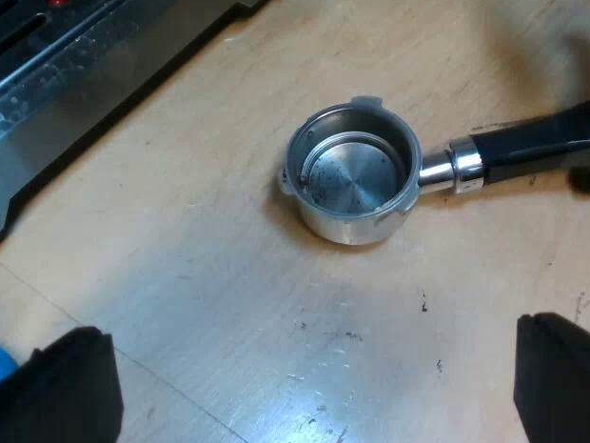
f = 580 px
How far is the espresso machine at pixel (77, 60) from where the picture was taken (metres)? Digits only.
0.243
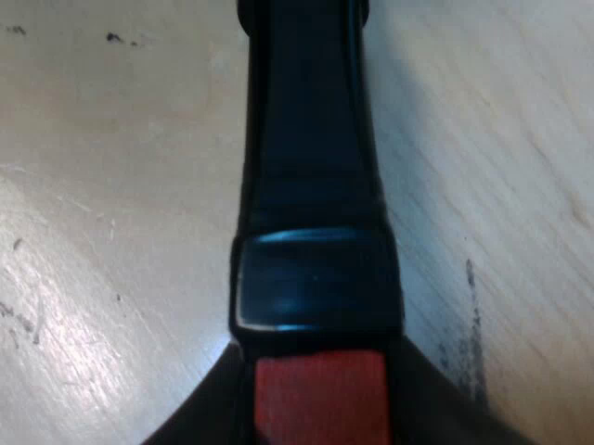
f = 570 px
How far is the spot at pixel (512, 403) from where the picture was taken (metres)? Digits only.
0.131
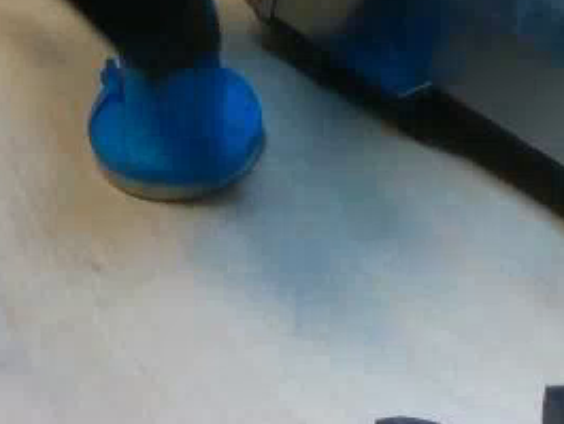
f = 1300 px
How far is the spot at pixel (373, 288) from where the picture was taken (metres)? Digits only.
0.341
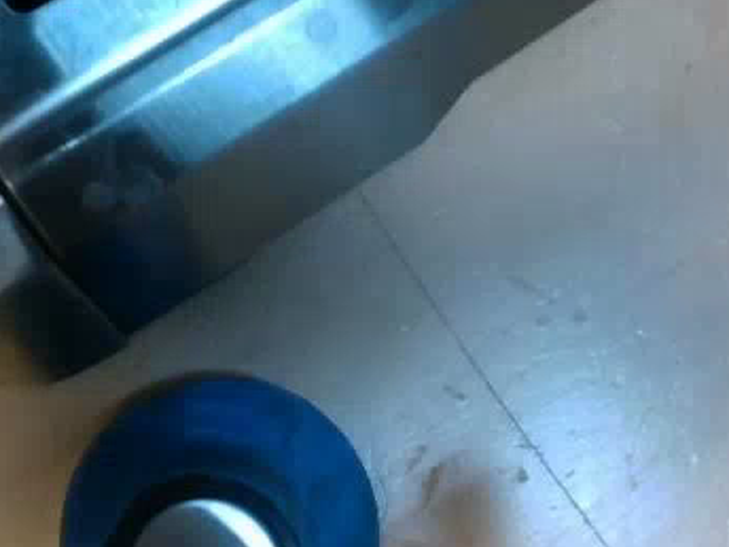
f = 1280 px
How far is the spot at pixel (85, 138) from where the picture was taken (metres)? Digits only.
0.167
